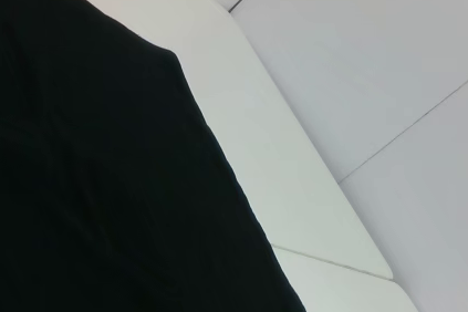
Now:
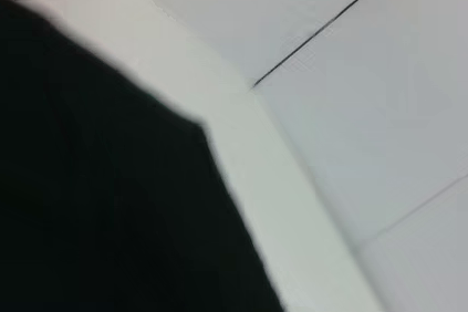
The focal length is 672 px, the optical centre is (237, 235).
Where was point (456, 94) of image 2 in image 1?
[441, 9]
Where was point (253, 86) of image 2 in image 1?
[229, 12]
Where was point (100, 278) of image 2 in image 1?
[66, 225]
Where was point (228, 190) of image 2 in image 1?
[205, 125]
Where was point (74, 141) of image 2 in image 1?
[30, 78]
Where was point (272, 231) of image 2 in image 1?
[254, 166]
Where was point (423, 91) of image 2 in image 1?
[406, 8]
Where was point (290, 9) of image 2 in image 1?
out of view
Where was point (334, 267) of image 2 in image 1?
[321, 199]
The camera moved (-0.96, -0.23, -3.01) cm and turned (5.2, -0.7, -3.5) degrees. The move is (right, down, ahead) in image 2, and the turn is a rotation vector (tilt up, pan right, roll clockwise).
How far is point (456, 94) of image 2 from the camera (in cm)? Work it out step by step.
In image 1: (441, 9)
Lens distortion: small
With the camera's turn undone = (441, 9) rotated by (-5.2, 0.7, 3.5) degrees = (456, 87)
Disparity in y = 87 − 94 = -7 px, too small to triangulate
Estimated depth ≈ 104.3 cm
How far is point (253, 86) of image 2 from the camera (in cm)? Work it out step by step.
In image 1: (229, 12)
Lens distortion: small
With the camera's turn undone = (229, 12) rotated by (-5.2, 0.7, 3.5) degrees = (249, 78)
Disparity in y = 78 − 86 = -8 px, too small to triangulate
Estimated depth ≈ 125.4 cm
